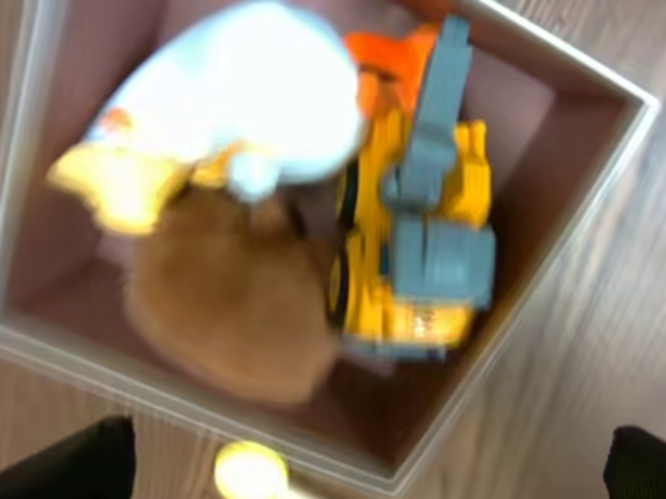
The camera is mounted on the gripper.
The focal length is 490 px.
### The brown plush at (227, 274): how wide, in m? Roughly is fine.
0.08 m

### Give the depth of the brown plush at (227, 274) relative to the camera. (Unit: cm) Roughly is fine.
21 cm

